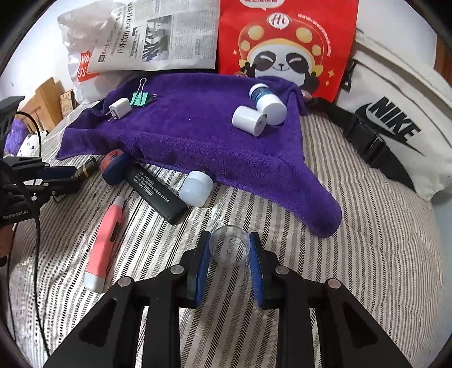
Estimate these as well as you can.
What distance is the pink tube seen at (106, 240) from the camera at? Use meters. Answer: I'd say 0.108 m.
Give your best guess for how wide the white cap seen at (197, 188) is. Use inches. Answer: Just about 0.9 in.
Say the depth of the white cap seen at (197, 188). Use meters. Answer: It's roughly 0.130 m from the lens.
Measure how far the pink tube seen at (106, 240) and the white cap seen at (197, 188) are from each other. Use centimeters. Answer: Approximately 8.7 cm.
